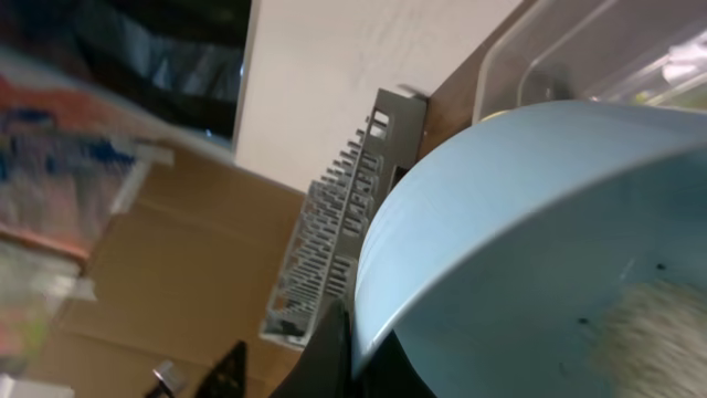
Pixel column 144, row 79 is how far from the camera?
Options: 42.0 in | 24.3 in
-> 42.0 in
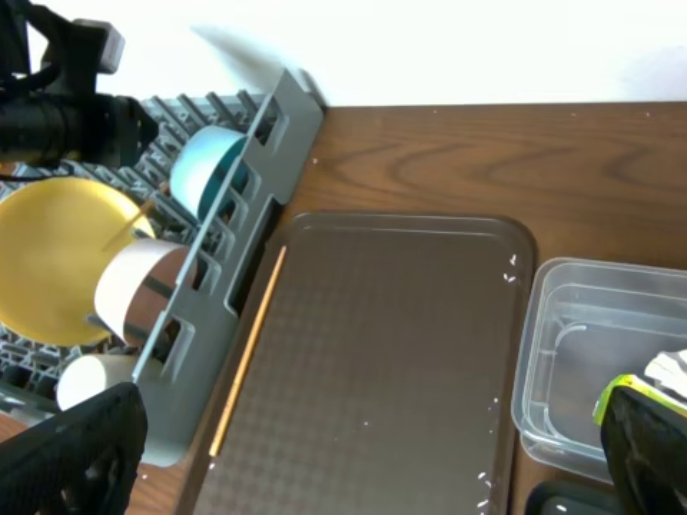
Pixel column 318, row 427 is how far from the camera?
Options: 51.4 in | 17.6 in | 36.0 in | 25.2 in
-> 17.6 in
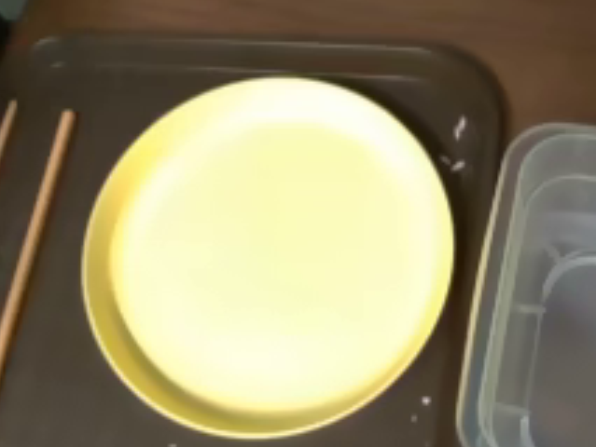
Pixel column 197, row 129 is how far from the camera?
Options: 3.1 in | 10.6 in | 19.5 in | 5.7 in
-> 19.5 in
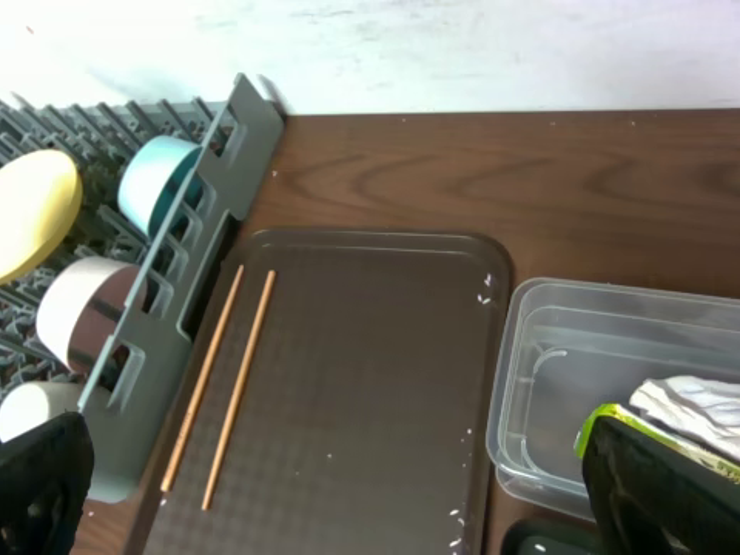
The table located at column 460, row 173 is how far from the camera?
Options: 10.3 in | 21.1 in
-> 21.1 in
